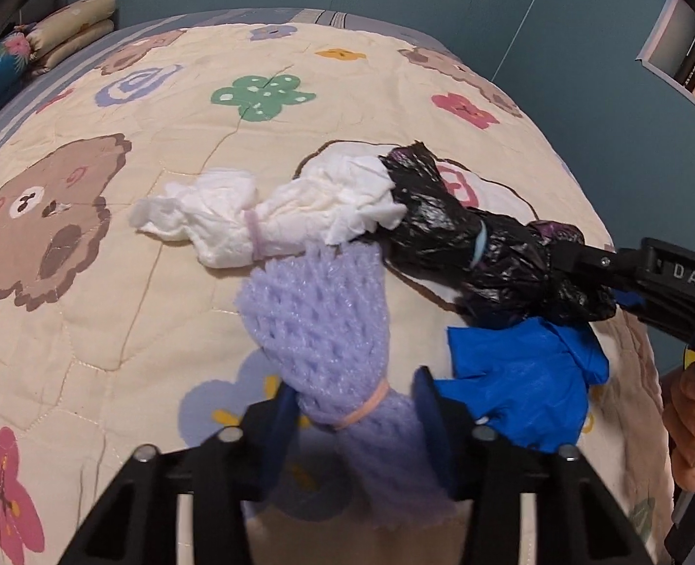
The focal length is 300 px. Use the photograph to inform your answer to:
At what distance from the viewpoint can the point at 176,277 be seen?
0.433 ft

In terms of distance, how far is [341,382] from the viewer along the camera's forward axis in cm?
9.9

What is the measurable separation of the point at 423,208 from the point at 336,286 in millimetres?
66

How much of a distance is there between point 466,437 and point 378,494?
0.042m

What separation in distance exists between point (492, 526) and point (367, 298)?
0.088m

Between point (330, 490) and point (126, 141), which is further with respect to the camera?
point (126, 141)

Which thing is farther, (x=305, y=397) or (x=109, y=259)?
(x=109, y=259)

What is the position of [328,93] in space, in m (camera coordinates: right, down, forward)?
(-0.020, -0.184, 0.248)

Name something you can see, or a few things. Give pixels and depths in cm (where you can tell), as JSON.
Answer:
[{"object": "lilac foam net", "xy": [317, 323]}, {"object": "cream quilt", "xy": [171, 264], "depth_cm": 13.5}, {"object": "blue glove", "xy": [522, 376], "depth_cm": 11.1}]

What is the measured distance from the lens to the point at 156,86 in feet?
0.749

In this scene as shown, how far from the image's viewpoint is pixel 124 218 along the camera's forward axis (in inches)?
5.59

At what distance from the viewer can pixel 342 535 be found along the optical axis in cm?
8.4

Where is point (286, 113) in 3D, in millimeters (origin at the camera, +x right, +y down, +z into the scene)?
(-51, -142, 218)

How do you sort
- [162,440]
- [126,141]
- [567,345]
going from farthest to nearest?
[126,141] > [567,345] > [162,440]

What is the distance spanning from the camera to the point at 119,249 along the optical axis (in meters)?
0.132

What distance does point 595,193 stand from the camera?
1.943ft

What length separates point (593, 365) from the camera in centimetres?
10.8

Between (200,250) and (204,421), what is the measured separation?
0.254 ft
